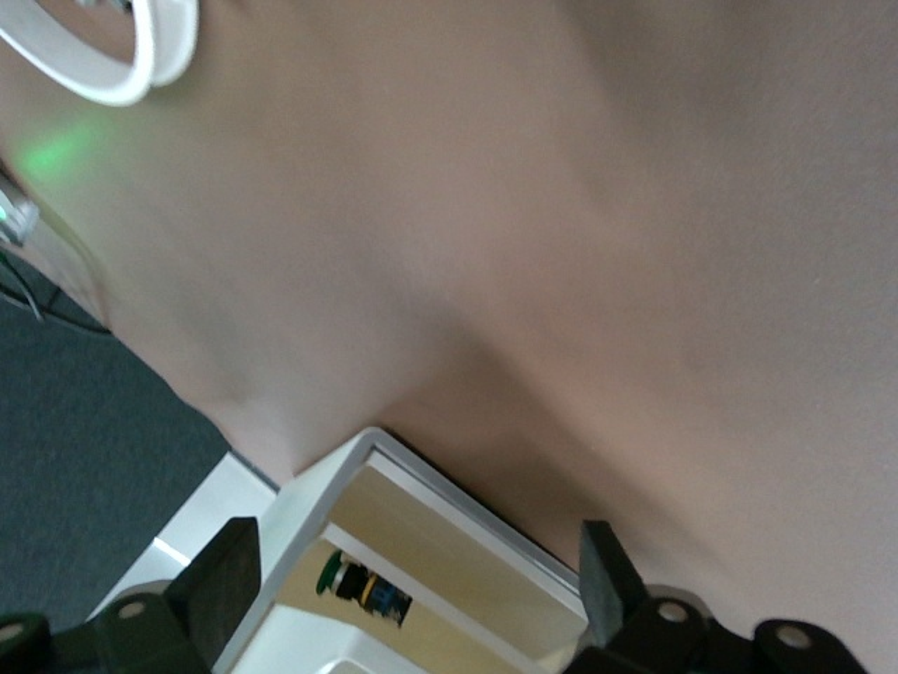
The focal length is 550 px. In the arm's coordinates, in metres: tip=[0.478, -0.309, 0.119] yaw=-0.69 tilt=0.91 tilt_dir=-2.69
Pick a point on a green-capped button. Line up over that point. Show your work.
Green-capped button: at (362, 586)
Where the gripper would land: (564, 284)
Error right in the image ≈ -0.092 m
Error up in the image ≈ -0.300 m
Image right, in the arm's axes = (cos(yaw), sin(yaw)) = (cos(-0.69), sin(-0.69)) = (0.771, -0.637)
Image up, in the arm's axes = (-sin(yaw), cos(yaw)) = (0.637, 0.771)
Move = error right × image right + error up × image up = -0.092 × (0.771, -0.637) + (-0.300) × (0.637, 0.771) = (-0.262, -0.173) m
New position = tip + move = (0.478, -0.309) + (-0.262, -0.173) = (0.216, -0.482) m
Length of the move = √((-0.262)² + (-0.173)²) = 0.314 m
Lined up already (within 0.02 m)? 0.314 ≥ 0.02, so no
